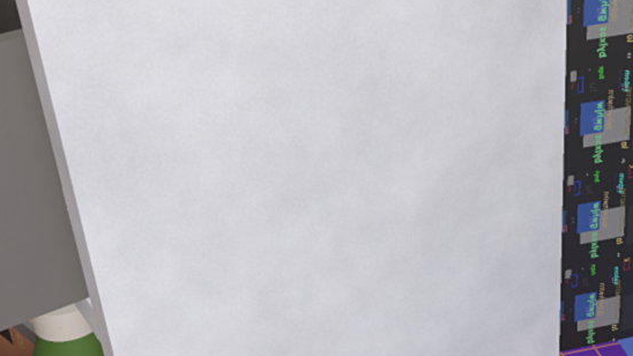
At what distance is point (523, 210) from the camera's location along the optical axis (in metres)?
0.461

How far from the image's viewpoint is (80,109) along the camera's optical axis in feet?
1.105

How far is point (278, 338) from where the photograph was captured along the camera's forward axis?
0.416 m

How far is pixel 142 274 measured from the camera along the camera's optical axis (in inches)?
14.66

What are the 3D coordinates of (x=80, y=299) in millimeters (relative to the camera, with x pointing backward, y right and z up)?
(-395, -89, -46)

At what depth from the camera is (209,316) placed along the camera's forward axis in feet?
1.294

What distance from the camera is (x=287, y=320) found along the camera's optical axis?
0.415 metres

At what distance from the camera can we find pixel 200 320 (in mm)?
393

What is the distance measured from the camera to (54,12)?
0.321m

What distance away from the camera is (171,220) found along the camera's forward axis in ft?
1.213
